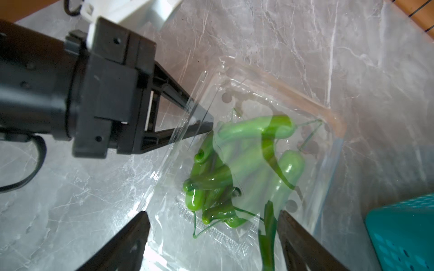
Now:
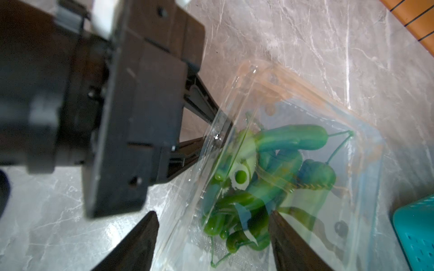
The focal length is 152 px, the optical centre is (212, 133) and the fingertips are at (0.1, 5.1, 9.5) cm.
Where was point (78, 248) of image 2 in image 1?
[81, 225]
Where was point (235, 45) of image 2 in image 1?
[215, 53]
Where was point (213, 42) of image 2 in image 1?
[195, 52]
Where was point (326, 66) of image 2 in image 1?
[307, 68]
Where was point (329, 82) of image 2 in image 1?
[309, 84]
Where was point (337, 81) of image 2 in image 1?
[318, 82]
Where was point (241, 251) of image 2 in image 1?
[218, 229]
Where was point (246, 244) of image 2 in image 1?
[221, 219]
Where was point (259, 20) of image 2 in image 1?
[241, 27]
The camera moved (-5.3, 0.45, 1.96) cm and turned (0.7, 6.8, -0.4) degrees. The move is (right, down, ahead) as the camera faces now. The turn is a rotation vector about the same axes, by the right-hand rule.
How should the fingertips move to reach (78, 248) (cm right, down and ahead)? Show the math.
In image 1: (81, 225)
Lens distortion: small
With the camera's turn undone = (81, 225) rotated by (-0.7, -6.8, 0.4) degrees = (44, 238)
Parallax in x = 44 - 78 = -34 px
Pixels from centre = 44 - 212 = -168 px
Depth = (focal length * move right - pixels from centre * move ahead) / parallax = (152 * (-5.3) - (-168) * 1.96) / (-34) = (-805.6 - (-329.28)) / (-34) = -476.32 / (-34) = 14.0 cm
Right of the camera ≈ -12.3 cm
Down from the camera ≈ 10.0 cm
Offset = (right, down, depth) - fingertips = (-12.3, 10.0, 14.0) - (0.1, 5.1, 9.5) = (-12.4, 4.9, 4.5) cm
Between the fingers? no
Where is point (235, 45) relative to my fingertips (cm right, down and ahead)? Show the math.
In image 1: (215, 53)
Lens distortion: small
With the camera's turn undone = (215, 53) rotated by (-0.7, -6.8, 0.4) degrees = (198, 55)
Parallax in x = 198 - 235 = -37 px
Pixels from centre = 198 - 212 = -14 px
Depth = (focal length * move right - pixels from centre * move ahead) / parallax = (152 * (-5.3) - (-14) * 1.96) / (-37) = (-805.6 - (-27.44)) / (-37) = -778.16 / (-37) = 21.0 cm
Right of the camera ≈ 3.1 cm
Down from the camera ≈ -11.3 cm
Offset = (right, down, depth) - fingertips = (3.1, -11.3, 21.0) - (0.1, 5.1, 9.5) = (3.0, -16.4, 11.5) cm
Between the fingers? no
